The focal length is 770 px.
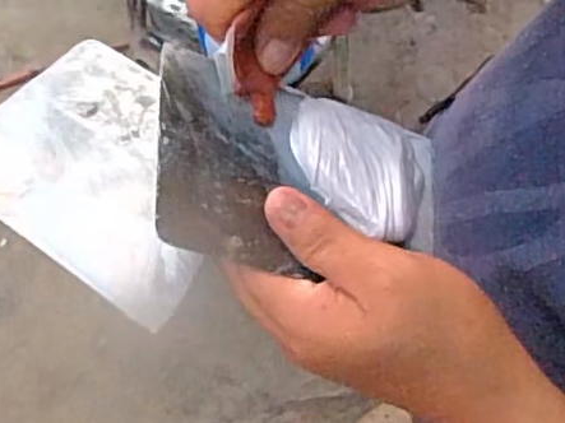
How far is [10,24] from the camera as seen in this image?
1671 mm

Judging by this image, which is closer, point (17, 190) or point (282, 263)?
point (282, 263)

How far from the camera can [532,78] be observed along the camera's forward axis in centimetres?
37.0

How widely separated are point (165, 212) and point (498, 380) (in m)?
0.146

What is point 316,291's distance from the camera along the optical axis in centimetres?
30.5

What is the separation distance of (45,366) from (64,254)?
1.161 meters

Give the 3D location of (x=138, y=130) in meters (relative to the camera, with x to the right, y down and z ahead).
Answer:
(-0.068, -0.038, 0.364)

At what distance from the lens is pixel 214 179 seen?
12.53 inches

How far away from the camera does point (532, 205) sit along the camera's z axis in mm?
361

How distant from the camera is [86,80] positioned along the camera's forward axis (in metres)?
0.380

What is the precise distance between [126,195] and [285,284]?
0.297ft

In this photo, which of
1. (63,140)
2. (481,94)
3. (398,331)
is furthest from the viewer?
(481,94)

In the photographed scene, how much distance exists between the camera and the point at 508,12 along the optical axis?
1674mm

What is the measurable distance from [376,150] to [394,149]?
0.036 ft

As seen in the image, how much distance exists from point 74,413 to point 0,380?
155mm

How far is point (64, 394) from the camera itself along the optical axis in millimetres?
1404

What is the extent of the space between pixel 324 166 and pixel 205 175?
0.055 m

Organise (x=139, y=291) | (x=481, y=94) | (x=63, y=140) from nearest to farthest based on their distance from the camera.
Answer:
1. (x=139, y=291)
2. (x=63, y=140)
3. (x=481, y=94)

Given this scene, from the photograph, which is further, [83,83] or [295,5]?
[83,83]

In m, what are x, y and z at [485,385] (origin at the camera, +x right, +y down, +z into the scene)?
(0.079, 0.068, 0.298)

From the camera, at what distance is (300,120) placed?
35.0 centimetres

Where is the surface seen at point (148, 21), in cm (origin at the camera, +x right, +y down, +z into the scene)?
(-20.4, -29.1, 117.8)

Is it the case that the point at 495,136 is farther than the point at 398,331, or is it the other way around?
the point at 495,136
